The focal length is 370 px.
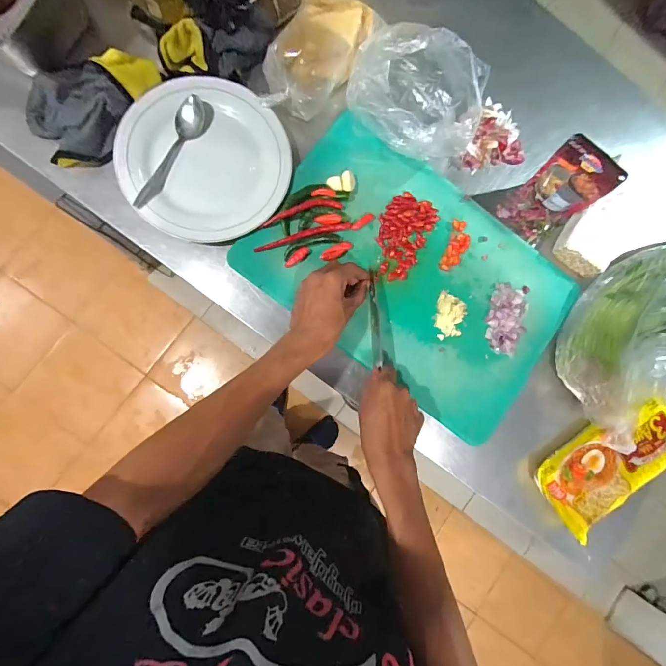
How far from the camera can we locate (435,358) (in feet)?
1.742

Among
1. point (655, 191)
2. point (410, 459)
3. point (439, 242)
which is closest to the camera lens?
point (410, 459)

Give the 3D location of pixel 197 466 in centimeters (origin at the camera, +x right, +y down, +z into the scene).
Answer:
(-11.9, 11.9, 33.2)

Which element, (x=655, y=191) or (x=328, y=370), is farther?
(x=655, y=191)

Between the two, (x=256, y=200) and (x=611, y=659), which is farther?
(x=611, y=659)

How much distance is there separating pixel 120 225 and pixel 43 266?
3.916 ft

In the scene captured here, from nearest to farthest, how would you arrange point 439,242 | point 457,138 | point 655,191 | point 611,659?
point 457,138, point 439,242, point 655,191, point 611,659

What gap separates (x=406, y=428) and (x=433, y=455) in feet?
2.825

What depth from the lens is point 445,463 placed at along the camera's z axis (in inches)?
46.50

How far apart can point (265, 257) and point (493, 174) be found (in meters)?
0.370

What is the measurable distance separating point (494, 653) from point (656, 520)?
848 mm

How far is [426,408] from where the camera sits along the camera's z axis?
0.526m

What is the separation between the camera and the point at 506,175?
0.577 meters

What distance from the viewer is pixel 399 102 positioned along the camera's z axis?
58.8 cm

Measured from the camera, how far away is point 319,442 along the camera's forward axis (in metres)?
1.230

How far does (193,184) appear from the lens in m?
0.542

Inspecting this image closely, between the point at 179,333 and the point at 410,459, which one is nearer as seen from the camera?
the point at 410,459

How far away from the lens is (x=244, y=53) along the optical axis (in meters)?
0.556

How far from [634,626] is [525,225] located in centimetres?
160.0

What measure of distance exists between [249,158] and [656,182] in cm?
73.5

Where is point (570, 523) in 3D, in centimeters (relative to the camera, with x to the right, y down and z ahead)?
(33.4, 26.8, 48.8)

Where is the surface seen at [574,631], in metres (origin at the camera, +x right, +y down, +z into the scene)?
(0.932, 1.151, 1.314)

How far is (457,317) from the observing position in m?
0.526
